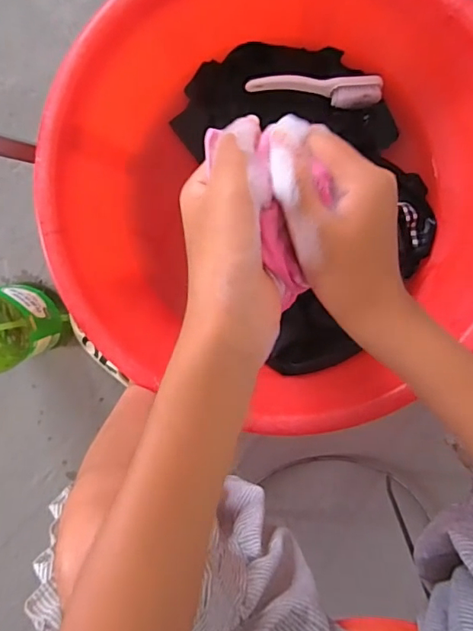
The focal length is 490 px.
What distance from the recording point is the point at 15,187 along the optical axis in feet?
2.445

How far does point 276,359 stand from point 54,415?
0.393 metres

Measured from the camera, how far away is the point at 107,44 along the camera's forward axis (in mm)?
552

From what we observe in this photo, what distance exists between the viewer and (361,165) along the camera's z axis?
0.780ft

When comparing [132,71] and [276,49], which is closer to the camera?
[132,71]

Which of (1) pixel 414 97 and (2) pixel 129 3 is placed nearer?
(2) pixel 129 3

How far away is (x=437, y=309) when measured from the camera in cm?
61.9

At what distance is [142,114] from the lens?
65.3 centimetres

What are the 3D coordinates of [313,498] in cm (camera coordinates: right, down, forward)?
(12.2, 28.7, 80.5)

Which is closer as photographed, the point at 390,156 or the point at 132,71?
the point at 132,71

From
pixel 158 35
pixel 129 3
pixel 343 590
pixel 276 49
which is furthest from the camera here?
pixel 343 590

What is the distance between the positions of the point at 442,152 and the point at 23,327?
603mm

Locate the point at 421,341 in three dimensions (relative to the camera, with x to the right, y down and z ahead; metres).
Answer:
(0.096, 0.012, 0.256)

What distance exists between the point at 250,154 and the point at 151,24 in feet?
1.461

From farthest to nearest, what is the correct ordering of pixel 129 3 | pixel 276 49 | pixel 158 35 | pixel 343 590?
pixel 343 590, pixel 276 49, pixel 158 35, pixel 129 3

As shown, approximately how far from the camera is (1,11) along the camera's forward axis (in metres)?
0.718

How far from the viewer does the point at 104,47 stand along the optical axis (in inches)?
21.71

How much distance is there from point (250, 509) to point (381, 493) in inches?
15.63

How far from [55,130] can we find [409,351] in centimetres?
48.8

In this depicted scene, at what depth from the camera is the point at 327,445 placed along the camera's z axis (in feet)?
2.606

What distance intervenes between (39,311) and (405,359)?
0.551 meters

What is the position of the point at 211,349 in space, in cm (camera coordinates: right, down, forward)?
(-1.2, 1.5, 23.3)

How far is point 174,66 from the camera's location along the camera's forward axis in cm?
64.8
